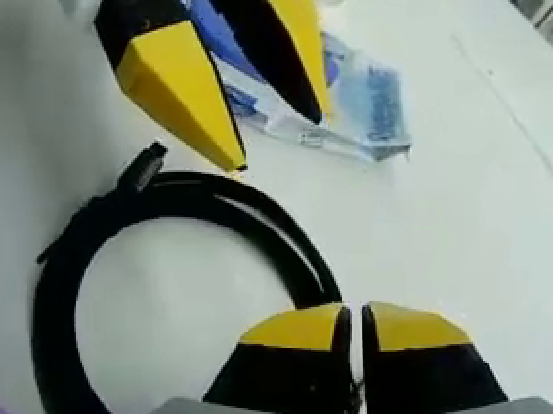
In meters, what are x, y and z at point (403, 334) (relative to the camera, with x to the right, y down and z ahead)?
(0.028, 0.031, 0.091)

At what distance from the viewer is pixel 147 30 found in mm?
101

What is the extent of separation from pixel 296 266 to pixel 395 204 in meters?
0.089

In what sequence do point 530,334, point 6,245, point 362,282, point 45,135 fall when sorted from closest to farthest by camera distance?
point 6,245 < point 45,135 < point 362,282 < point 530,334

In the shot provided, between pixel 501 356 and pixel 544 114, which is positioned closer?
pixel 501 356

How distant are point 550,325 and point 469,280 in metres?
0.078

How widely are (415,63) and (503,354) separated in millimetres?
279

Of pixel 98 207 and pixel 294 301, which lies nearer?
pixel 98 207

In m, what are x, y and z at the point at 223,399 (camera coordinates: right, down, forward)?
(-0.011, 0.037, 0.074)

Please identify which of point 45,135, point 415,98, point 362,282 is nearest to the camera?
point 45,135

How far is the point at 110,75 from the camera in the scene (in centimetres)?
20.1

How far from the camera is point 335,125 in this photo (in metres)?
0.231

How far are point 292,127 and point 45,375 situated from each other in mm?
172

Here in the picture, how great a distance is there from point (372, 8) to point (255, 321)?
0.364m

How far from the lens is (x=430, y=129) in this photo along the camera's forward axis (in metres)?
0.304

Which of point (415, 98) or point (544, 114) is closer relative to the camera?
point (415, 98)

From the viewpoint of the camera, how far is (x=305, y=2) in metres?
0.132

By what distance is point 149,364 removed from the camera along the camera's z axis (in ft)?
0.453

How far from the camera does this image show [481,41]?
51.8 cm

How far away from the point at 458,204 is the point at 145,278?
0.679 ft

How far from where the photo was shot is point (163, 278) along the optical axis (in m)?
0.159

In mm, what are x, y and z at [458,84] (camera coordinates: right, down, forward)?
(185, -122, 382)

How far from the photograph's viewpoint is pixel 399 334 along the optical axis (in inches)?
3.61
